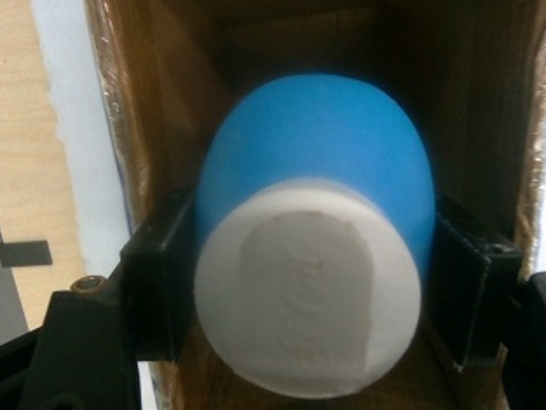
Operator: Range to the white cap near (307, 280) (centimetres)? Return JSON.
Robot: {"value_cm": 6.8}
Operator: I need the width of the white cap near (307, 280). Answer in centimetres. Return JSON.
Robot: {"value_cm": 4.2}
